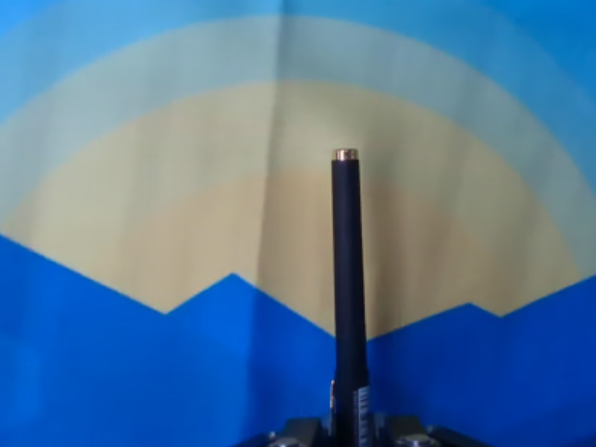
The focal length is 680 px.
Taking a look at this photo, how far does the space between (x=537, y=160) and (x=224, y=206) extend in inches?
5.27

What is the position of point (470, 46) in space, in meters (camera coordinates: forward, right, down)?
(0.274, 0.070, -0.072)

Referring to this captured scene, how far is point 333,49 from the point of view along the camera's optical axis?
0.265m

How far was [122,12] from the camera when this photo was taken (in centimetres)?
25.1

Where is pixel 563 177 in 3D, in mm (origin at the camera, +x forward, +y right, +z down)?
(291, 115, -20)

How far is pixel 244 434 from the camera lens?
11.15 inches

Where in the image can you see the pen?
[348,280]

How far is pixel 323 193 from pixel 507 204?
0.266ft

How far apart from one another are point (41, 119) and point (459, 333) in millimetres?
185

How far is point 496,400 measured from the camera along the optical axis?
30.2 cm

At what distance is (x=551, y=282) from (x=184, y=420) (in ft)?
0.549

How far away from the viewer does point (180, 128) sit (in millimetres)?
260

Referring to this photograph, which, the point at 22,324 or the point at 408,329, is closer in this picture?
the point at 22,324

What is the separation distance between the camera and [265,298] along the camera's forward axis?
0.905 feet

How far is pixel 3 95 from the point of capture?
0.815 feet

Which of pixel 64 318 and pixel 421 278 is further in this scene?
pixel 421 278

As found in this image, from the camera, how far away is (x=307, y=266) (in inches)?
10.90

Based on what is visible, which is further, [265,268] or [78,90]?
[265,268]
